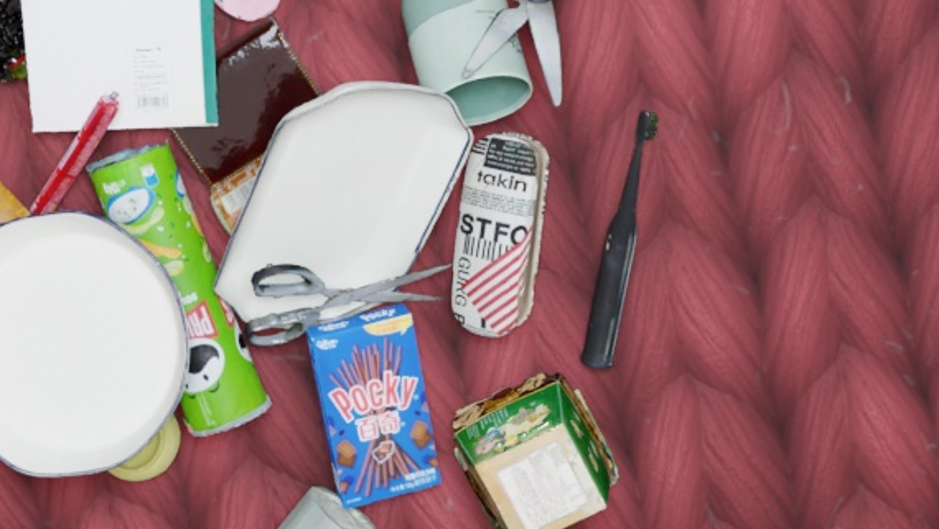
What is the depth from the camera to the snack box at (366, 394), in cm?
123.5
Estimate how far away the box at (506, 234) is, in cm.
122.4
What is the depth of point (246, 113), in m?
1.214
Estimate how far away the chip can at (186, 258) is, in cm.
122.1
